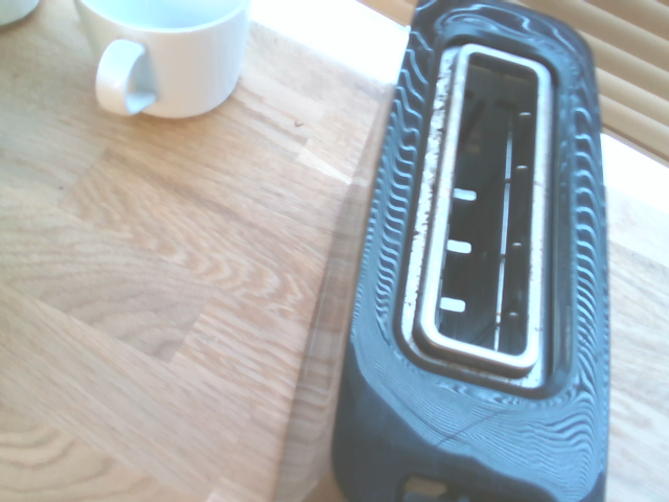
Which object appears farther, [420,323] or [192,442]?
[192,442]

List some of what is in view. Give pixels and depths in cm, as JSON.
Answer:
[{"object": "white mug", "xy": [167, 52], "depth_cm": 32.6}]

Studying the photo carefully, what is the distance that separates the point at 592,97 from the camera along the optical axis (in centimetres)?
24.4

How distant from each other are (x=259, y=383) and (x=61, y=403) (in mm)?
92

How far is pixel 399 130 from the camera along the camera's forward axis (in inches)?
8.72

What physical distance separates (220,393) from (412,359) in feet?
0.51

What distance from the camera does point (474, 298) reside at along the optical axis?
240mm

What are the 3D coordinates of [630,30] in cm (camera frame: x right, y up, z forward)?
(17.9, 13.0, 38.7)

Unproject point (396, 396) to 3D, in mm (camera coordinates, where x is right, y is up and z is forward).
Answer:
(17, -42, 174)

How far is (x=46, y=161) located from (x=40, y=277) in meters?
0.07

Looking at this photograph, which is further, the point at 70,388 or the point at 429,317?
the point at 70,388

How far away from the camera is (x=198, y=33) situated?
32.3 cm

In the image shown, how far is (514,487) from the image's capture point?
0.17 metres

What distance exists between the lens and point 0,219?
13.13 inches

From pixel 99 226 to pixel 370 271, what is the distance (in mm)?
203

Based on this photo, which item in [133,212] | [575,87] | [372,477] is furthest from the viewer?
[133,212]

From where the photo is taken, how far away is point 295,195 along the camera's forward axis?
37.1 centimetres

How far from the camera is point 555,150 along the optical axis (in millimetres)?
230
